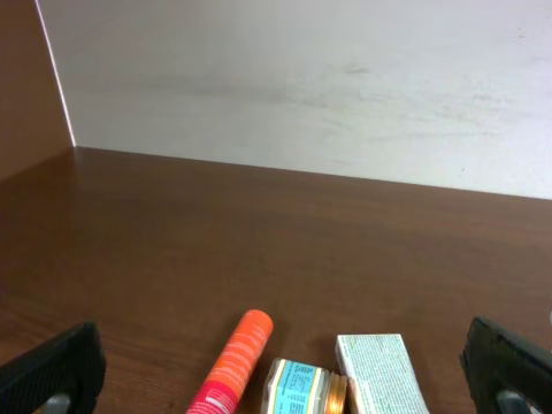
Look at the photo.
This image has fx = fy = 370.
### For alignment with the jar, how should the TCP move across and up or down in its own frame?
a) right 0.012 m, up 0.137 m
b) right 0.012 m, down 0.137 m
b

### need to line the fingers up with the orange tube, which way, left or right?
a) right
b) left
b

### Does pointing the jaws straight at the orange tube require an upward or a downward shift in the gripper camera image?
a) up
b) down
b

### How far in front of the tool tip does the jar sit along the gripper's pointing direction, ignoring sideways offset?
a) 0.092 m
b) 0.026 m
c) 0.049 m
a

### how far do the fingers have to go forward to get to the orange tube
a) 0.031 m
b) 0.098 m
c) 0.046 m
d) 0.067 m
b

